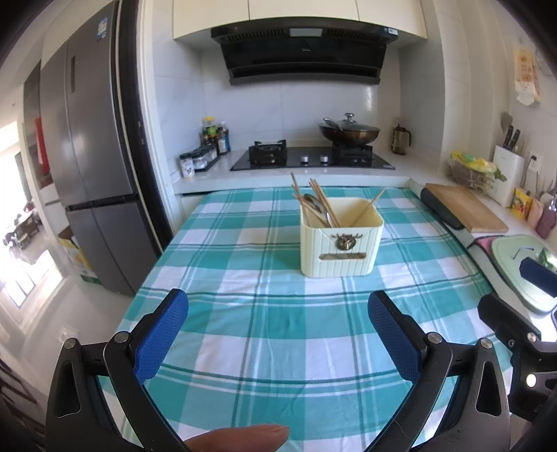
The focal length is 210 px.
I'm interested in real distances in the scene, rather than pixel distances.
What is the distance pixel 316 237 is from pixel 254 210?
36.7cm

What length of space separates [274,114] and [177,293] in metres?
1.326

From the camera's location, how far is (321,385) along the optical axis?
252 millimetres

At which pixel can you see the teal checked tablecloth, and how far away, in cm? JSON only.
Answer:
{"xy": [278, 333], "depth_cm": 33.8}

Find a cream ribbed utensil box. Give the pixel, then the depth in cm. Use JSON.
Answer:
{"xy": [339, 243], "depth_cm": 38.7}

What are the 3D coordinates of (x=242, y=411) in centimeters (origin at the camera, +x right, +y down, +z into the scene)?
(-4.8, 25.6, 22.0)

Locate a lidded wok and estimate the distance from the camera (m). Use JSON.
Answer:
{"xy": [348, 132], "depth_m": 0.860}

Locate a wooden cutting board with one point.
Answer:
(467,208)

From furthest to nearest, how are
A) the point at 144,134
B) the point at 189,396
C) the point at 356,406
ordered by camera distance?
the point at 144,134 > the point at 189,396 > the point at 356,406

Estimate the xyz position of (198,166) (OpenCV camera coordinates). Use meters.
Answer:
(-0.370, -0.304, 0.943)

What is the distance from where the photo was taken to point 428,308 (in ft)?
1.092

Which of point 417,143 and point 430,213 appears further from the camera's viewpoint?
point 417,143

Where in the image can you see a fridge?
(91, 156)

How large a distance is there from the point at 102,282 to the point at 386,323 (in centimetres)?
192.4

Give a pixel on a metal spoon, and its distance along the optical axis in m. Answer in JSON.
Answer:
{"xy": [315, 205], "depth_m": 0.463}

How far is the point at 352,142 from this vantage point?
904 millimetres

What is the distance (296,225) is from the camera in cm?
61.8

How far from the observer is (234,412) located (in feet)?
0.714

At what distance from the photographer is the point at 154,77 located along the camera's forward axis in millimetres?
603

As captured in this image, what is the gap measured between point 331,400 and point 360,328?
141mm

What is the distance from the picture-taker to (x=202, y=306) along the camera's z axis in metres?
0.393

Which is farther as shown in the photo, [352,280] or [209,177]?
[209,177]

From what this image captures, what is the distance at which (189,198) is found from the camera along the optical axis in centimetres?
90.0
